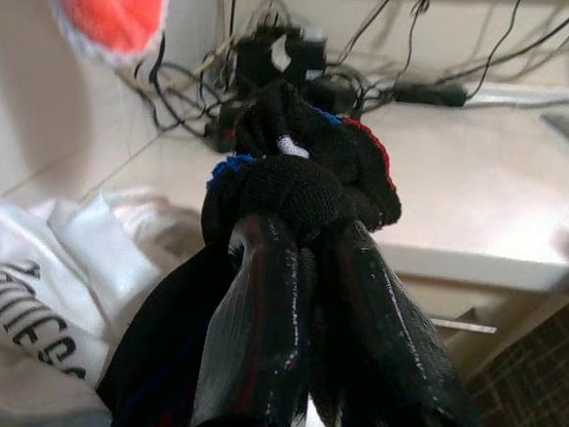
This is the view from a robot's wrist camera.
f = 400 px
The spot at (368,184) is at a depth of 14.2 centimetres.
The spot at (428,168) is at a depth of 48.5 centimetres.
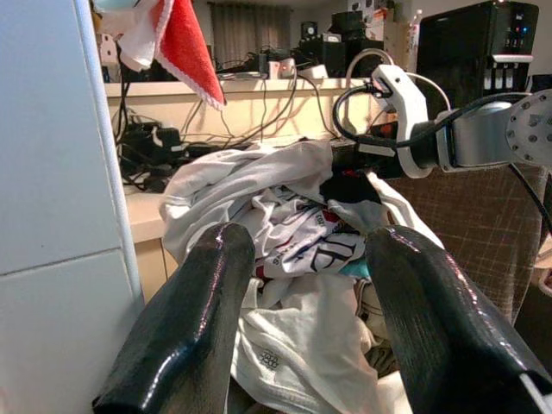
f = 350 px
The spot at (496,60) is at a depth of 105.2 centimetres.
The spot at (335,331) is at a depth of 29.3 centimetres.
